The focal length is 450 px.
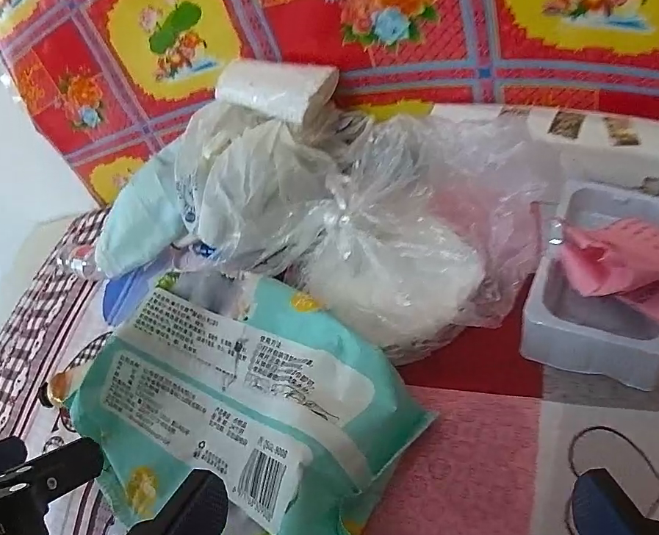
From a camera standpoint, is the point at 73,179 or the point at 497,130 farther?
the point at 73,179

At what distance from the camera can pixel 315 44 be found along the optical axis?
289 millimetres

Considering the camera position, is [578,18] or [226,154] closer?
[578,18]

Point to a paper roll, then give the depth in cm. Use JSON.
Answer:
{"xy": [274, 89], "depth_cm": 28.5}

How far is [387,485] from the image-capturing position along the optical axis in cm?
18.5

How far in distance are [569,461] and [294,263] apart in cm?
18.9

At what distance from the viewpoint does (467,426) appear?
191mm

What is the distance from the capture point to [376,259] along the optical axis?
0.795ft

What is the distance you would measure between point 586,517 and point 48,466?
0.192 meters

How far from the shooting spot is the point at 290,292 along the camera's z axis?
0.764ft

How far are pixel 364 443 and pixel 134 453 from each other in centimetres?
14.1

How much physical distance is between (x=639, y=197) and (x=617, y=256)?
0.084 m

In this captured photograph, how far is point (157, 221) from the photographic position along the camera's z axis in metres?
0.329

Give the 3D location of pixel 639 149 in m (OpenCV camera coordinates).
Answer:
(0.172, -0.077, 0.211)

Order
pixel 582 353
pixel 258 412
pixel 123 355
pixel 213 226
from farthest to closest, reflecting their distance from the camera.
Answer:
pixel 213 226
pixel 123 355
pixel 258 412
pixel 582 353

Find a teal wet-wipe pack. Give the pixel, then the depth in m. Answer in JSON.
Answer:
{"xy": [246, 397], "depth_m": 0.218}

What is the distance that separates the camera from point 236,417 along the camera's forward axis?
213 millimetres

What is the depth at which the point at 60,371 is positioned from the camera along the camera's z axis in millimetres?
327

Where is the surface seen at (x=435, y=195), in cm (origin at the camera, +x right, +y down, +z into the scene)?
(5.7, -4.0, 24.3)
